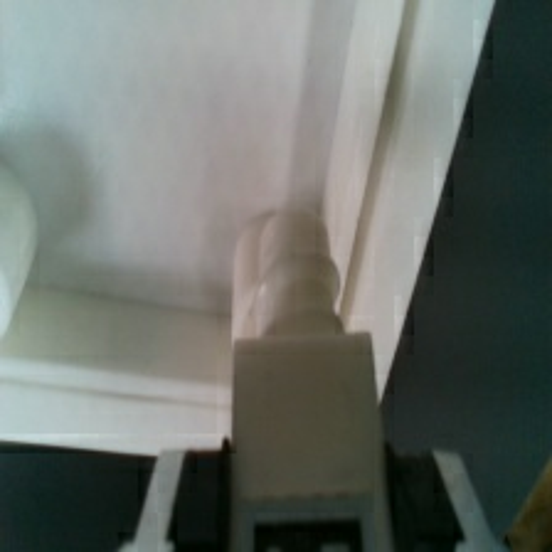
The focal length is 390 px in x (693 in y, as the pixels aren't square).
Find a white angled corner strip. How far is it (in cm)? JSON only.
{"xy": [439, 40], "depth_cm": 12.2}
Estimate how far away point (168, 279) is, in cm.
18.1
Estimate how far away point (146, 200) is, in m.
0.165
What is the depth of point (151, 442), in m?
0.180
